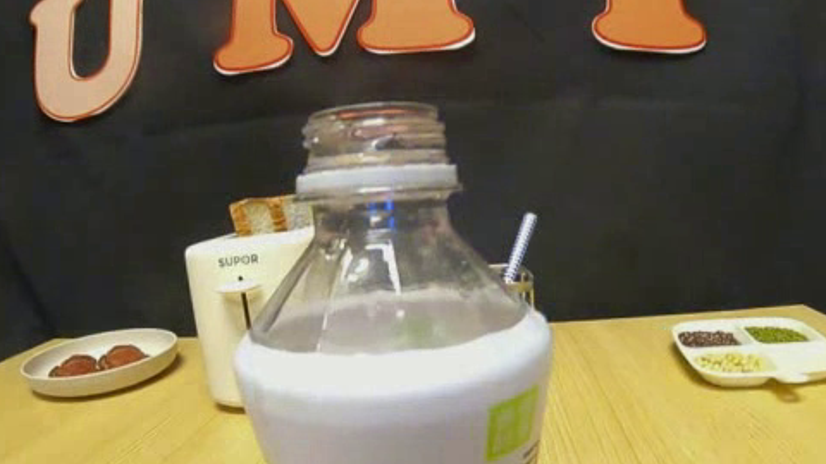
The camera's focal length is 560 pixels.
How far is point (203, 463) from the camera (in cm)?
35.5
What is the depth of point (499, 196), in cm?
65.4
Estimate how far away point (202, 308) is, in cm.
44.7
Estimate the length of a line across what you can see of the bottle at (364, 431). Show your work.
Actual size ≈ 5.2 cm
Endpoints: (252, 424), (539, 443)
Size in the image = √((539 - 252)² + (443 - 424)²) = 288 px
